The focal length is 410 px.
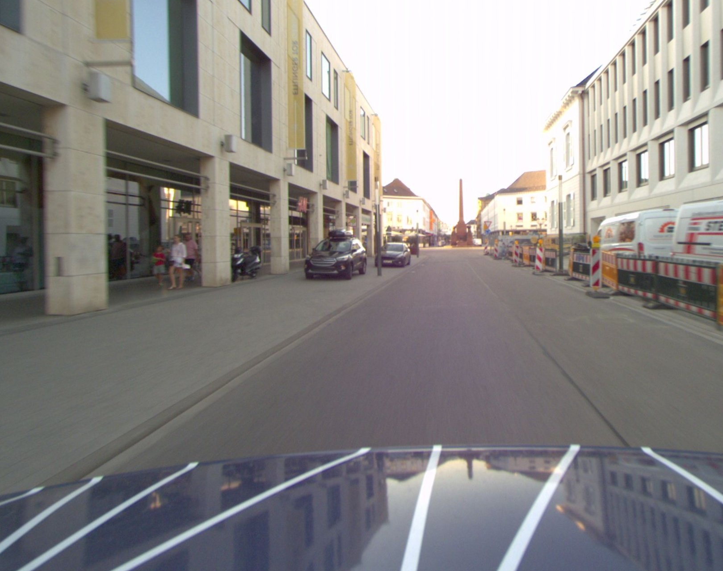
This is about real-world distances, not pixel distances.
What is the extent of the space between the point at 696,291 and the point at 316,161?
20.0m

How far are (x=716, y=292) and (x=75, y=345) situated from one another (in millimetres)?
10333

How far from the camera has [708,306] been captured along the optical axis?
583 cm

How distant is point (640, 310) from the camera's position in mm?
8213

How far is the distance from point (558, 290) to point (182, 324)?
33.5ft

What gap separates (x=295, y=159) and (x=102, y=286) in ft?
34.7

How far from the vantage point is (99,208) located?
9982mm

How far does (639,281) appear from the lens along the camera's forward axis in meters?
8.39

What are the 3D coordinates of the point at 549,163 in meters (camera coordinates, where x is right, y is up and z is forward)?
(18.84, 12.08, 36.98)

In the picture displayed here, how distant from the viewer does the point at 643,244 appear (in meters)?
11.4

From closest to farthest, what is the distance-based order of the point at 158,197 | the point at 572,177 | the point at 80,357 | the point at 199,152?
the point at 80,357 < the point at 199,152 < the point at 158,197 < the point at 572,177

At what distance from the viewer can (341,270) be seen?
16.2 m

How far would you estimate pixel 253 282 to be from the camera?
16765 mm

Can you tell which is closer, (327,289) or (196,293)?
(196,293)

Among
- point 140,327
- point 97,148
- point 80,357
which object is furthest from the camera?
point 97,148

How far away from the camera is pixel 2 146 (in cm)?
1244

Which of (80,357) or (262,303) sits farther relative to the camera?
(262,303)

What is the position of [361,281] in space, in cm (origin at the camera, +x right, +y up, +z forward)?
(16, 21, 1711)

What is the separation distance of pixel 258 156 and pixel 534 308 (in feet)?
40.6

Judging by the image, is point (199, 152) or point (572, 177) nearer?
point (199, 152)

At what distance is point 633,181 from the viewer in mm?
20272

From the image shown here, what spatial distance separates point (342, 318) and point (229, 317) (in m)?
2.46

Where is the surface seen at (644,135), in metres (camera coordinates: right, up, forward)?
(15.06, 7.91, 18.63)
